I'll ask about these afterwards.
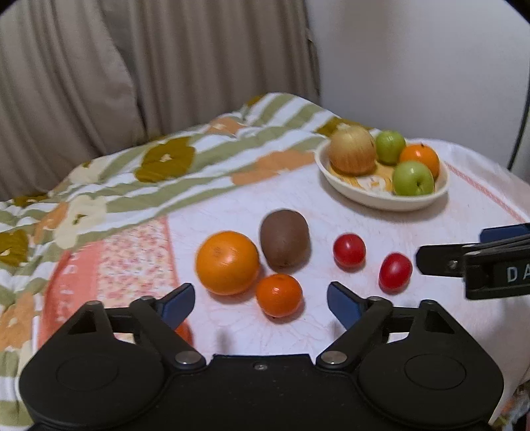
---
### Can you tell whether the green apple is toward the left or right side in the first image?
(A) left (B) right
B

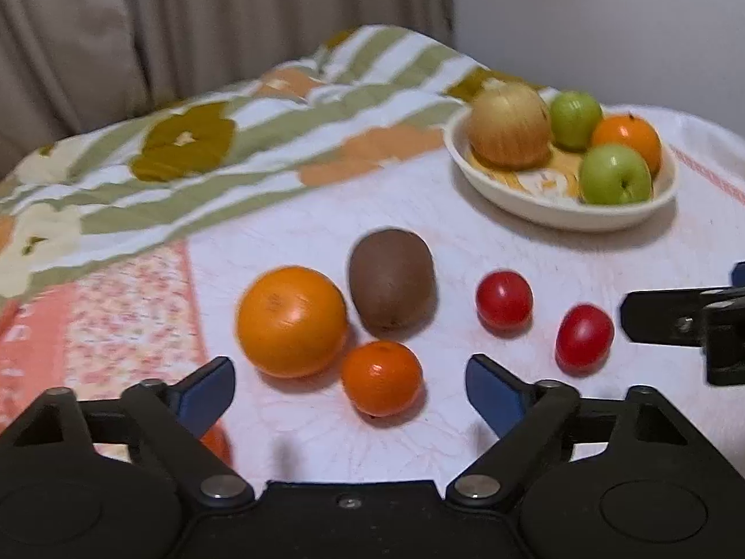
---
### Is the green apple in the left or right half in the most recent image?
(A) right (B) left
A

